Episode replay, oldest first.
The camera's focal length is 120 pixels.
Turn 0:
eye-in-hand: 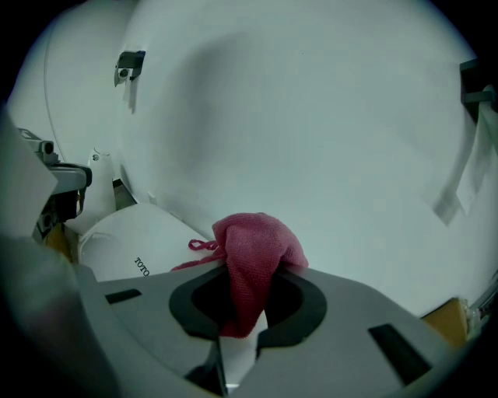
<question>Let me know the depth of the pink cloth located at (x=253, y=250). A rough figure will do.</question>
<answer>about 8 cm</answer>
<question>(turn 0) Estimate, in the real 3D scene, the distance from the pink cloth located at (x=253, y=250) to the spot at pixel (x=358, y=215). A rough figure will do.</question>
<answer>about 20 cm</answer>
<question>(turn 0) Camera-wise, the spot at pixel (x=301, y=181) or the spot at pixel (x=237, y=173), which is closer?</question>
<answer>the spot at pixel (x=301, y=181)</answer>
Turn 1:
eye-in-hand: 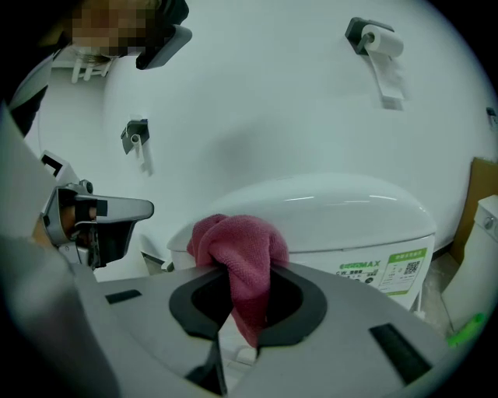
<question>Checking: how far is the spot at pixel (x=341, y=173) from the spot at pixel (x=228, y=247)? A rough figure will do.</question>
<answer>about 38 cm</answer>
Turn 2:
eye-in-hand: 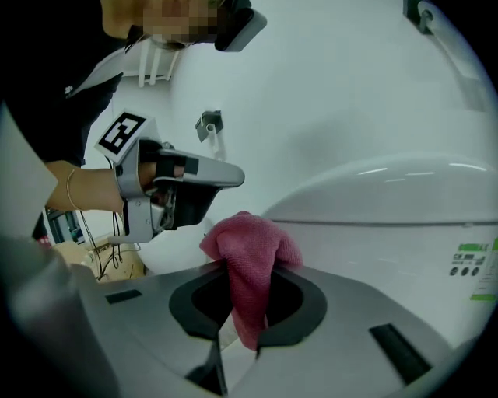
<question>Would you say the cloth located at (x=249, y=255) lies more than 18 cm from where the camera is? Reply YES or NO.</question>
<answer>NO</answer>
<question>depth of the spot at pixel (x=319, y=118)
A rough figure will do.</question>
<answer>about 29 cm</answer>
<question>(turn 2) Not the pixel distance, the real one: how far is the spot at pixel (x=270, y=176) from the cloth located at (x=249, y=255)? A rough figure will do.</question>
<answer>about 45 cm</answer>
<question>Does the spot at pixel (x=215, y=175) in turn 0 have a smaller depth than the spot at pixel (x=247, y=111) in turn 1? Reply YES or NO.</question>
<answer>YES</answer>
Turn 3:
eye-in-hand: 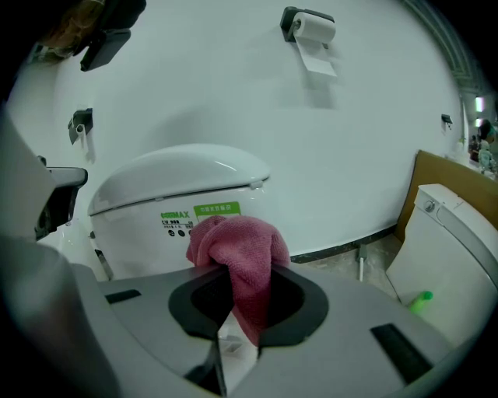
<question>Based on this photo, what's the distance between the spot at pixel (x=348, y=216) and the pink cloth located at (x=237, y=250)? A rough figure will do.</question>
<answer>about 63 cm</answer>
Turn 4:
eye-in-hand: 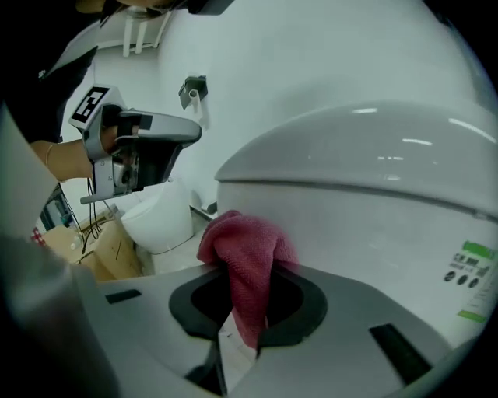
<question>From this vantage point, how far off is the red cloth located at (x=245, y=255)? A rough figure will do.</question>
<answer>about 8 cm</answer>
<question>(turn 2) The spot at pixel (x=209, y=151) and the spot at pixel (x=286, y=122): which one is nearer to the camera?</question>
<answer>the spot at pixel (x=286, y=122)</answer>
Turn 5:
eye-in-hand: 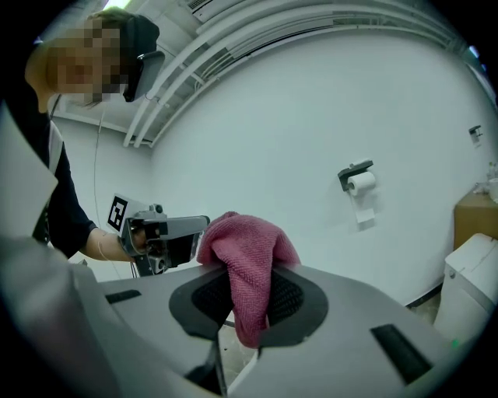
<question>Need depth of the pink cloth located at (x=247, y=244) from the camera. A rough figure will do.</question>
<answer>about 9 cm</answer>
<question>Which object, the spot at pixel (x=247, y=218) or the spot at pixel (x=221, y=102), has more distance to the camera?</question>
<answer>the spot at pixel (x=221, y=102)</answer>
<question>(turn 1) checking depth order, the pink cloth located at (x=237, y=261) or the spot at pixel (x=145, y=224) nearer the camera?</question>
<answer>the pink cloth located at (x=237, y=261)</answer>
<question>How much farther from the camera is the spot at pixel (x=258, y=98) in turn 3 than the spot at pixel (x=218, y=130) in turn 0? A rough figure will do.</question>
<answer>8 cm</answer>
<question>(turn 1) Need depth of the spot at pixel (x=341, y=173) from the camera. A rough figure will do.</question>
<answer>about 30 cm</answer>
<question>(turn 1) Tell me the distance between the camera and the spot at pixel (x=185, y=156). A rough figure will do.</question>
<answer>about 44 cm</answer>
